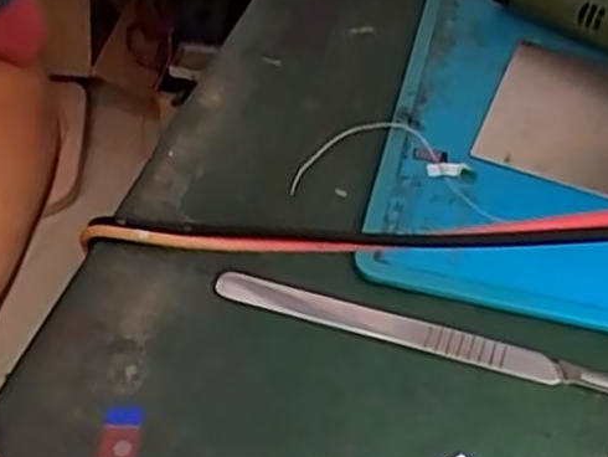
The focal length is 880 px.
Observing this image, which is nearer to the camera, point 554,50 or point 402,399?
point 402,399

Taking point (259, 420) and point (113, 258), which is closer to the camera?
point (259, 420)

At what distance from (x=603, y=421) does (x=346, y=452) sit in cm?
6.8

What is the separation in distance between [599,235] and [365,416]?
0.075 m

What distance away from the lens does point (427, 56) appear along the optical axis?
32.1 cm

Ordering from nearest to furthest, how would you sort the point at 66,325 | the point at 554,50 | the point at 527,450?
the point at 527,450 < the point at 66,325 < the point at 554,50

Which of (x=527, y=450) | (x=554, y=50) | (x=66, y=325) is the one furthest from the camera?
(x=554, y=50)

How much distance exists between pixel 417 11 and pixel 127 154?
1073 millimetres

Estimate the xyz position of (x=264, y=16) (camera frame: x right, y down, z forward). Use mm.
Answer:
(-14, -79, 328)

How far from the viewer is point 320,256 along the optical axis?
0.252 meters

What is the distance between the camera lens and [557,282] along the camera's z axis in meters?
0.249

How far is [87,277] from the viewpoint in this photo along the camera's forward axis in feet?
0.854

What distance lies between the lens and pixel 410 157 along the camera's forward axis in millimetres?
282

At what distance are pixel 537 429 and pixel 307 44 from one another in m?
0.166

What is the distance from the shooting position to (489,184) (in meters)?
0.278

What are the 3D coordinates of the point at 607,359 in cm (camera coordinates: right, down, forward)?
(8.3, 3.6, 23.7)

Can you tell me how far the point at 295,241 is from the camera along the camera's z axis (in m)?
0.242

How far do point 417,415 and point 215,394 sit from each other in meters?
0.053

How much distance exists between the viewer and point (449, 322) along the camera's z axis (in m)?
0.245

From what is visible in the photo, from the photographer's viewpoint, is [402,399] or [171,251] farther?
[171,251]

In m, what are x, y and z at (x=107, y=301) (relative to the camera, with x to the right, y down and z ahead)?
(-0.055, 0.020, 0.249)

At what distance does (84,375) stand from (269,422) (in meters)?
0.051

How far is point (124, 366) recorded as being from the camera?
0.236m
